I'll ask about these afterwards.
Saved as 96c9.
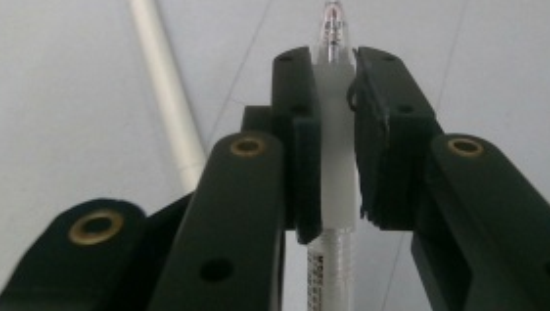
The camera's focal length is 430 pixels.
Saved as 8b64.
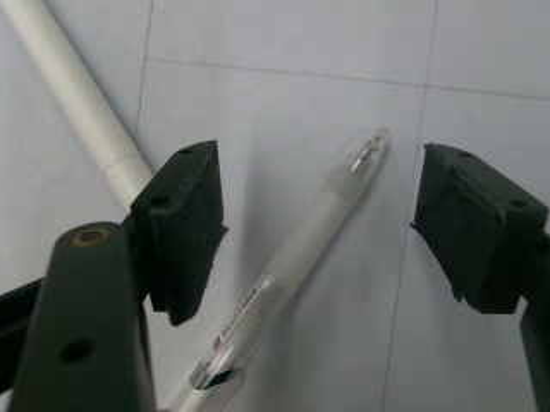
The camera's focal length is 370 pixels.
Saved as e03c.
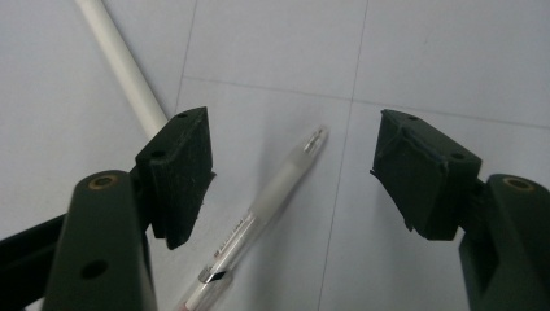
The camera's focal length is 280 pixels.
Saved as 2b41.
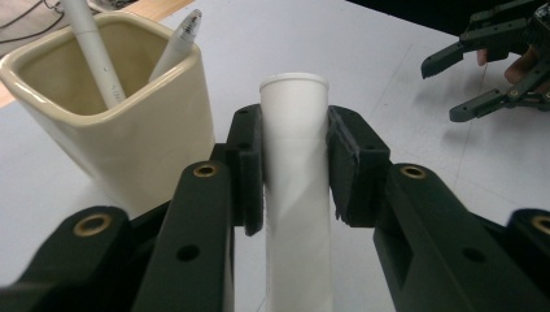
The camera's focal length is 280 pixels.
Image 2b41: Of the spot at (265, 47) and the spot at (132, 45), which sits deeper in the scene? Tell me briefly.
The farther one is the spot at (265, 47).
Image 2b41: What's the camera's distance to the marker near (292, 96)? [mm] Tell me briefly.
I'd say 99 millimeters.
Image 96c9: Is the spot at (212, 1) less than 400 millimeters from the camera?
yes
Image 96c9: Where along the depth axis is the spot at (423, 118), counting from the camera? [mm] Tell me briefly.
80 millimeters, roughly.
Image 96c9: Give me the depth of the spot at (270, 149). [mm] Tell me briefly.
That's 80 millimeters.
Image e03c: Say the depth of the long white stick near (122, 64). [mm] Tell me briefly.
Its depth is about 151 millimeters.
